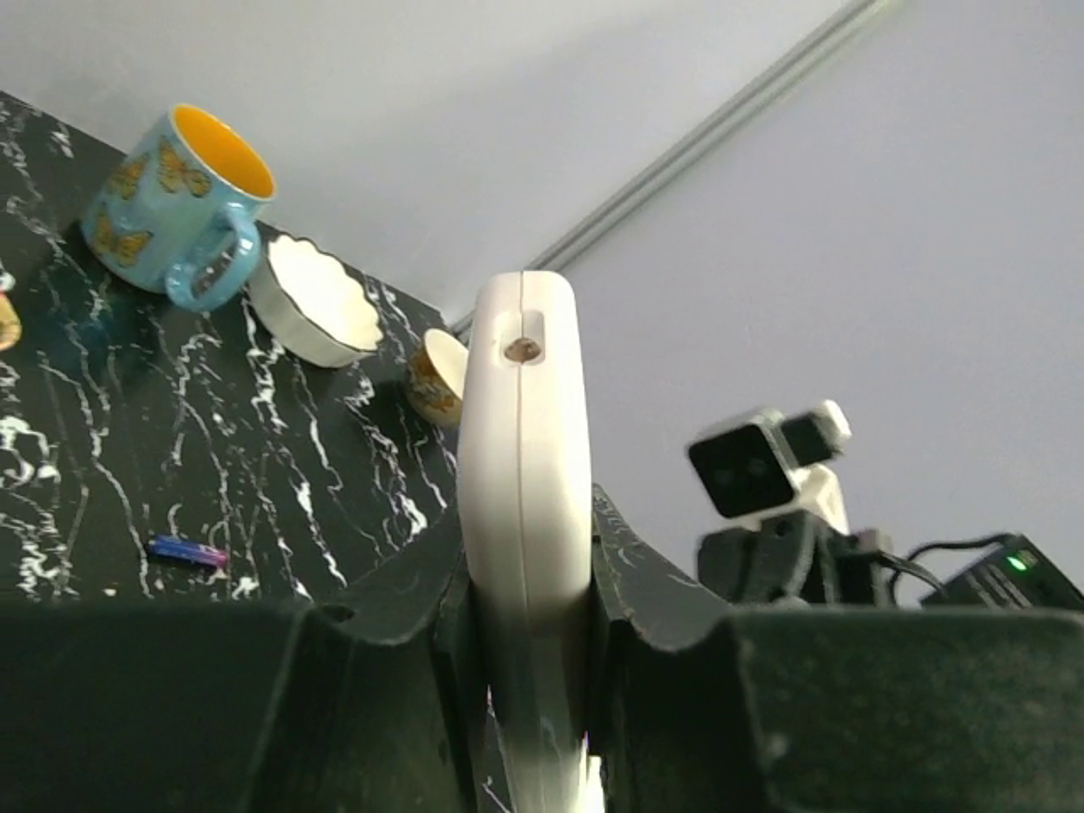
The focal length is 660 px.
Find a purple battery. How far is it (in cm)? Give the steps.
Pixel: (163, 546)
Endpoints: (148, 542), (227, 559)
Apparent size = sqrt((227 - 148)^2 + (559 - 542)^2) = 81 px
True size ≈ 4.5 cm
Depth = focal length * true size / apparent size = 660 * 4.5 / 81 = 36.7 cm
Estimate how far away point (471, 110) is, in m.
0.703
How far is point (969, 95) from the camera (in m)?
0.758
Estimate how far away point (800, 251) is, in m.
0.816
